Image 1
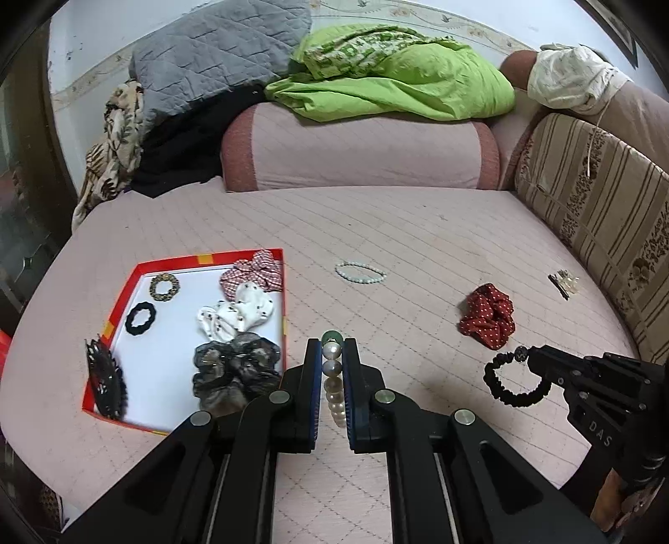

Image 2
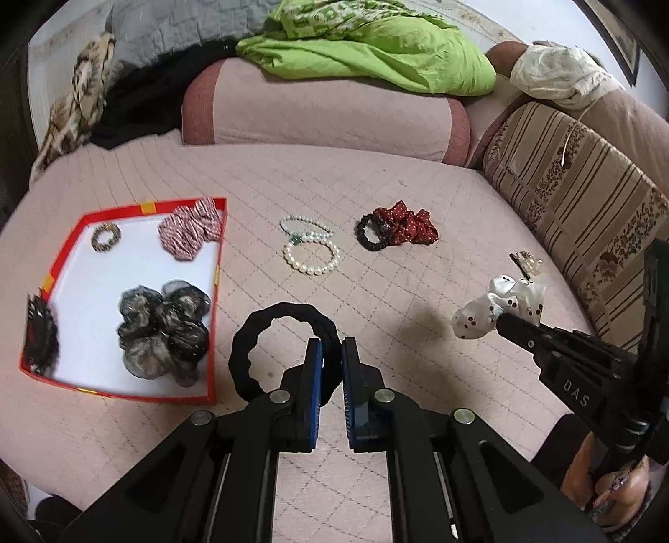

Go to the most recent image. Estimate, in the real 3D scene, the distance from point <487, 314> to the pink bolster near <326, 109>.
Around 22.0 inches
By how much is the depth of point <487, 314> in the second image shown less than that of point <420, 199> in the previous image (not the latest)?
14.9 inches
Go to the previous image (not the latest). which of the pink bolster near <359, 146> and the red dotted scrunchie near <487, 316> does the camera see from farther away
The pink bolster
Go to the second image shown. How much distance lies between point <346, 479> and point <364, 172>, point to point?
Around 19.6 inches
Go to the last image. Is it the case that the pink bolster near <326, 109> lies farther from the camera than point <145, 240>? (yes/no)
Yes
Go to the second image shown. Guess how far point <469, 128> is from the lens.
Around 23.8 inches
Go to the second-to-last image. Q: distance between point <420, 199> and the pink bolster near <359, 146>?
Around 7.8 inches
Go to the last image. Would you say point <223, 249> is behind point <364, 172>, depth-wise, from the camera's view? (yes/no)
No
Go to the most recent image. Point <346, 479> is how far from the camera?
Around 6.6 inches
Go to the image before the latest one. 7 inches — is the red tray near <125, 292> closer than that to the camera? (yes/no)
No
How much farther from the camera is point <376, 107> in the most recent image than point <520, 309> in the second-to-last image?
7.8 inches
